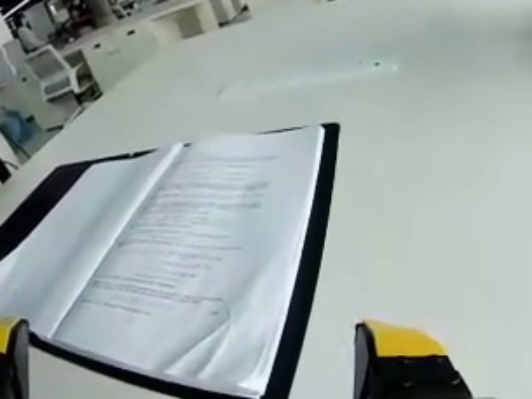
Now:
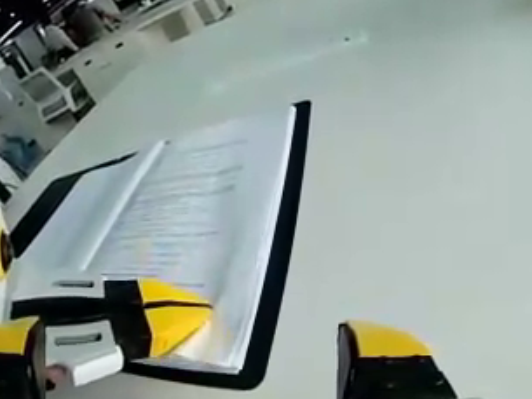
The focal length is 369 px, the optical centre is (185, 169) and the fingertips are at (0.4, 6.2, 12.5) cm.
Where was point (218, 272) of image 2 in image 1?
[240, 290]
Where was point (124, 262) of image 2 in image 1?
[137, 267]
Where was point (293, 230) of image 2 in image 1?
[321, 254]
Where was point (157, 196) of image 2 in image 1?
[175, 201]
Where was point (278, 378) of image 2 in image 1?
out of view
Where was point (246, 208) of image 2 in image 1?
[272, 227]
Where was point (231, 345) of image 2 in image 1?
[252, 368]
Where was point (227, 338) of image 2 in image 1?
[249, 360]
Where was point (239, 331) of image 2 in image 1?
[262, 354]
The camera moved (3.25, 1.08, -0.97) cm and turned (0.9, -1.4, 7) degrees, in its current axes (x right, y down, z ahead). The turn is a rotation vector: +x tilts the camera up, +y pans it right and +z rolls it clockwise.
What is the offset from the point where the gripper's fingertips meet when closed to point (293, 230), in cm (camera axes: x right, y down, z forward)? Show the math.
Match in image 1: (321, 254)
Lens distortion: too large to triangulate
Depth by eye ≈ 25.9 cm
Right of the camera ≈ 7.9 cm
Down from the camera ≈ 4.5 cm
Offset = (right, down, depth) − fingertips = (7.9, 4.5, 25.9) − (0.4, 6.2, 12.5) = (7.5, -1.7, 13.4) cm
Between the fingers? no
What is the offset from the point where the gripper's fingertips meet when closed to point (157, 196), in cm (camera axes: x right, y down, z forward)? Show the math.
Match in image 1: (175, 201)
Lens distortion: small
Corrected for the turn = (175, 201) rotated by (-0.9, 1.4, -7) degrees = (188, 207)
Shift in x = 188 − 157 = 31 px
Pixels from centre = 188 − 185 = 3 px
Depth = (focal length × move right − pixels from centre × move ahead) / shift = (369 × 3.25 − 3 × (-0.97)) / 31 = (1199.25 − (-2.91)) / 31 = 1202.16 / 31 = 38.8 cm
Right of the camera = (x − centre x) × depth / focal length = (157 − 185) × 38.8 / 369 = -2.9 cm
Down from the camera = (y − centre y) × depth / focal length = (196 − 169) × 38.8 / 369 = 2.8 cm
Offset = (right, down, depth) − fingertips = (-2.9, 2.8, 38.8) − (0.4, 6.2, 12.5) = (-3.3, -3.4, 26.3) cm
Between the fingers? no
